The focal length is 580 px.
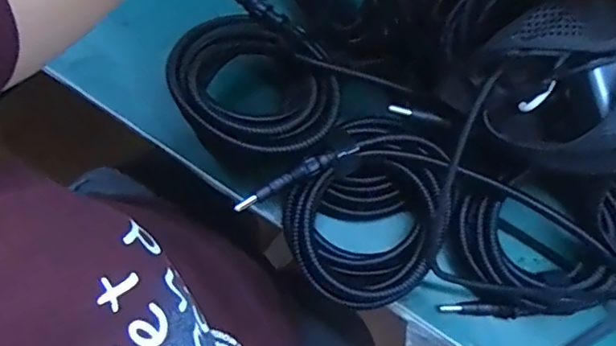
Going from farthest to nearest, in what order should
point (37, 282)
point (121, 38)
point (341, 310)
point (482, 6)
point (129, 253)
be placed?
1. point (341, 310)
2. point (121, 38)
3. point (482, 6)
4. point (129, 253)
5. point (37, 282)

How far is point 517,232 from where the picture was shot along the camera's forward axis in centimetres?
42.0

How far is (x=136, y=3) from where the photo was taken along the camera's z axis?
47.7cm

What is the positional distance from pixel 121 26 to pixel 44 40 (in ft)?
0.755

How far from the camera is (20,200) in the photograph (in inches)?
9.79

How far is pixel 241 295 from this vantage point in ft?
1.507

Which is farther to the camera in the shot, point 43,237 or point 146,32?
point 146,32

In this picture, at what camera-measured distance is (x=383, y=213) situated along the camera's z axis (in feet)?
1.413

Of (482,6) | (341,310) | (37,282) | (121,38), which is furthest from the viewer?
(341,310)

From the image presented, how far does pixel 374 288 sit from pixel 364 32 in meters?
0.180

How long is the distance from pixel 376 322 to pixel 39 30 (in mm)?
883

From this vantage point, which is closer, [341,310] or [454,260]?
[454,260]

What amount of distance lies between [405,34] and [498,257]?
16.5 cm

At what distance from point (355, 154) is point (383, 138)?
0.021 meters

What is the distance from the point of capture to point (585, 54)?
1.078ft

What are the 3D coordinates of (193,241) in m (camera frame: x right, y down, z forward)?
(-0.090, 0.054, 0.455)

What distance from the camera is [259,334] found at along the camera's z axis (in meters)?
0.447

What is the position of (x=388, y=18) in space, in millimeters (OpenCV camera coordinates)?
(55, -105, 395)

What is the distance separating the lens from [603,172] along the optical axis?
381 millimetres

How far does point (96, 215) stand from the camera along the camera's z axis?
0.279 meters

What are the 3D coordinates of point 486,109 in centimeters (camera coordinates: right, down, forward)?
(10.8, -3.8, 35.1)

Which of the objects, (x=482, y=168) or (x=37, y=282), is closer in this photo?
(x=37, y=282)

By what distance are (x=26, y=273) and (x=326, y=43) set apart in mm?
293
